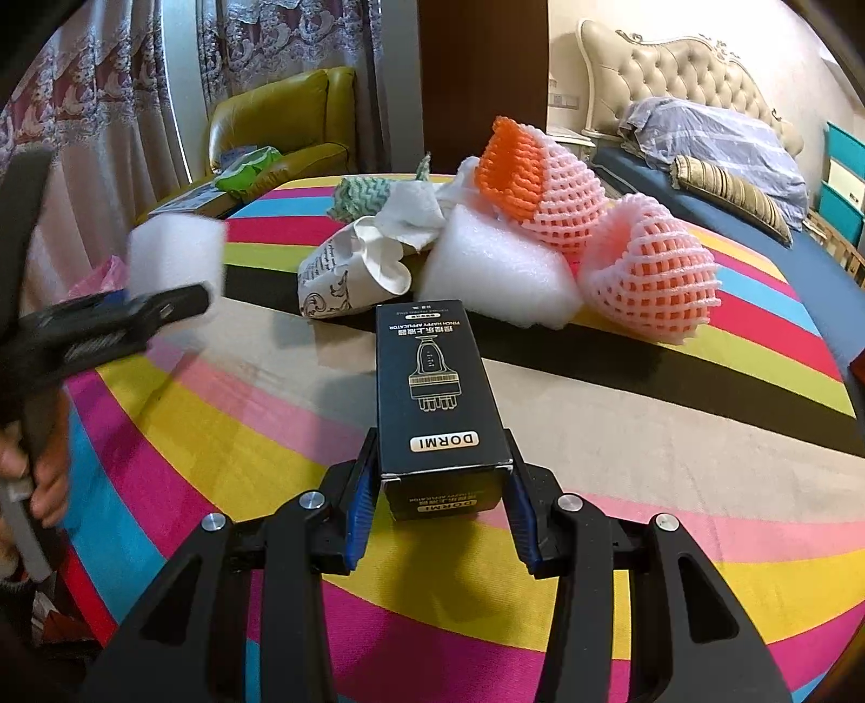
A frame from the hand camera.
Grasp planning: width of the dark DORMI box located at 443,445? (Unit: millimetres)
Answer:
37 millimetres
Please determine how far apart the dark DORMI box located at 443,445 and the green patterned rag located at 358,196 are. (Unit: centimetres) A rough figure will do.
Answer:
17 centimetres
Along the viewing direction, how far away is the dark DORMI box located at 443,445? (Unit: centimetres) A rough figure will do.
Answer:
9 centimetres
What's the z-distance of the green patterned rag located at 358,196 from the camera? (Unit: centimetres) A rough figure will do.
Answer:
20 centimetres
